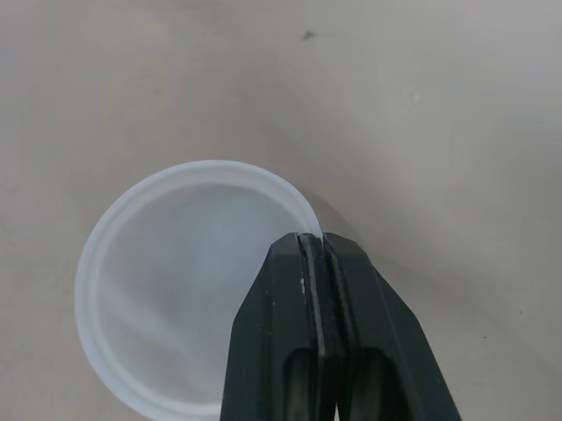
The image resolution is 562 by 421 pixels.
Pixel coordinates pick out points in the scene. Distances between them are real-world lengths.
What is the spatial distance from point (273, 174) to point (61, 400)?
9.0 cm

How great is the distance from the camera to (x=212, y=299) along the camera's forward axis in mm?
102

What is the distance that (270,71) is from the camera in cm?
12.1

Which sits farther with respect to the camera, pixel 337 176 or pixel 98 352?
pixel 337 176

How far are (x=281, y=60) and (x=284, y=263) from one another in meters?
0.081

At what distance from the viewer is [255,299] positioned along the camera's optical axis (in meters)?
0.070

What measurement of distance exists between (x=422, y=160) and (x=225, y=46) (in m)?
0.080

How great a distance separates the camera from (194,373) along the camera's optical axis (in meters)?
0.094

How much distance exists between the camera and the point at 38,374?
0.326ft

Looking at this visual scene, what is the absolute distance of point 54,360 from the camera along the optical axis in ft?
0.332

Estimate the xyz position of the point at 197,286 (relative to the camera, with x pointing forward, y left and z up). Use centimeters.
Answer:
(10.2, 2.4, -2.2)

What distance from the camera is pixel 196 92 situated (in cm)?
12.0

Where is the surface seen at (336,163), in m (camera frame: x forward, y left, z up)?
(0.111, -0.018, 0.015)

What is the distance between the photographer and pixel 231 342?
0.204 ft

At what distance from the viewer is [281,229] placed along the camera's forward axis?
4.04 inches

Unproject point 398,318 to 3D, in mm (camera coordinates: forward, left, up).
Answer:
(64, -22, -20)

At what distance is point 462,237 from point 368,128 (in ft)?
0.147

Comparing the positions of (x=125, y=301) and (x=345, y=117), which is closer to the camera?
(x=125, y=301)

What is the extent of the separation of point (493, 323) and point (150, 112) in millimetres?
125
